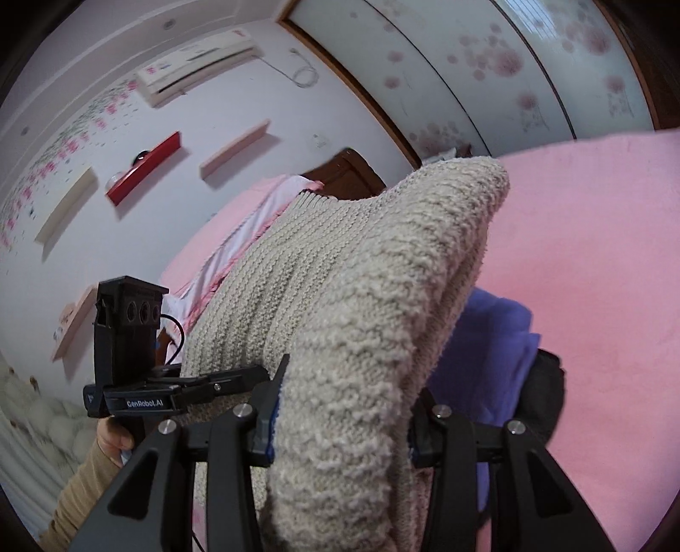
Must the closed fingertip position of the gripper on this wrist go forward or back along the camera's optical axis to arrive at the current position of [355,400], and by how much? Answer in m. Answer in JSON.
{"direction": "back", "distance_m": 0.071}

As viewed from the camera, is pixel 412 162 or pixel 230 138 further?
pixel 412 162

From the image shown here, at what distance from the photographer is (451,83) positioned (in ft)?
4.07

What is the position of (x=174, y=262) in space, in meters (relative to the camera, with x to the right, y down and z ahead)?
(-0.596, -0.105, 0.792)

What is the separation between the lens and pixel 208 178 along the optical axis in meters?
1.24

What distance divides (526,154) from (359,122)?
1372 mm

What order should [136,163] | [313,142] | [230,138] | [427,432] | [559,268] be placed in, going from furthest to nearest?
[313,142], [230,138], [136,163], [559,268], [427,432]

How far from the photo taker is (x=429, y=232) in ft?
0.25

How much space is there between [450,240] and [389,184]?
2046 millimetres

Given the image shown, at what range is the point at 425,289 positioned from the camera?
0.07 meters

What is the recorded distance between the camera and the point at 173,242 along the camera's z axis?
116.5 cm

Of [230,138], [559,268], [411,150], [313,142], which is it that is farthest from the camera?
[411,150]

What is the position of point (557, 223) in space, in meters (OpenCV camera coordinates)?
(0.568, -0.179, 0.489)

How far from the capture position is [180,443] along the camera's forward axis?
0.06 metres

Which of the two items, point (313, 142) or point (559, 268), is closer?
point (559, 268)

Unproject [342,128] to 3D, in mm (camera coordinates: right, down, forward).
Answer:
(8, -1222, 1674)

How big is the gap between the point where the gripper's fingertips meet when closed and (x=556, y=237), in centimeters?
65.3

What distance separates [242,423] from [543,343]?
0.49m

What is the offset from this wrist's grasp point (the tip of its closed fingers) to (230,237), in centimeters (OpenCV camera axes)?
(-32.1, -19.4, 56.8)

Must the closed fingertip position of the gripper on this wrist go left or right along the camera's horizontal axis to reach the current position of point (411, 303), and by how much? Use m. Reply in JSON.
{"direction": "right", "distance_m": 0.018}

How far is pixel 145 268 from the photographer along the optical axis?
1086 millimetres

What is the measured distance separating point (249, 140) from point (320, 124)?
1.887 feet

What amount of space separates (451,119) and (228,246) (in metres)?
1.81

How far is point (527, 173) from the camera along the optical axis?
72.7 centimetres

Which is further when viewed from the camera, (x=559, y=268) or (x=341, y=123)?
(x=341, y=123)

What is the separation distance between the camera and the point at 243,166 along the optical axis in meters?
1.34

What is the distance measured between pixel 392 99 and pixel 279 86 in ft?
2.92
